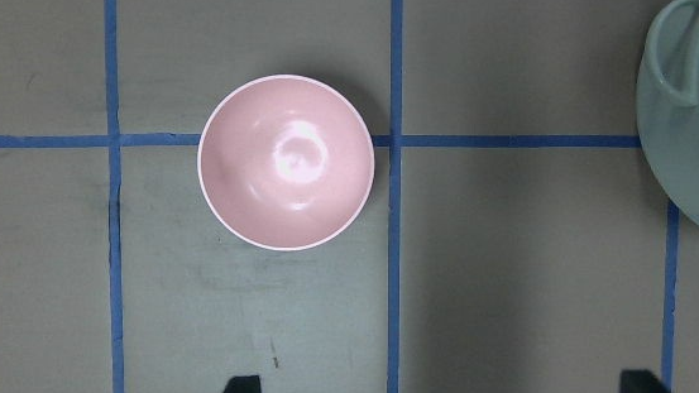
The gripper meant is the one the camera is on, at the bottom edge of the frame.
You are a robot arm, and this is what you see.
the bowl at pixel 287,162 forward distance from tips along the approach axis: 0.339 m
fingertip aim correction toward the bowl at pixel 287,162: 0.099 m left, then 0.034 m up
